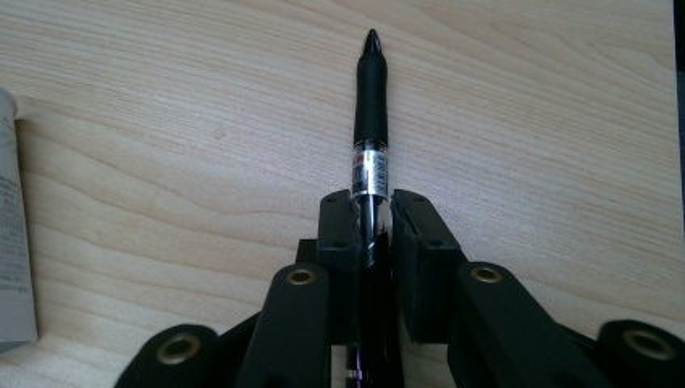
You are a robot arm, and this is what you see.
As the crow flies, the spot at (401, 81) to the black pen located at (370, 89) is 0.031 metres.
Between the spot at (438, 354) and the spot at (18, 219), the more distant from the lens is the spot at (18, 219).
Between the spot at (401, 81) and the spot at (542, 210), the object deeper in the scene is the spot at (401, 81).
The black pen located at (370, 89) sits 0.112 metres from the camera.
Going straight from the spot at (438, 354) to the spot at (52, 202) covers 0.135 metres.
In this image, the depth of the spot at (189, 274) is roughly 0.111 metres.
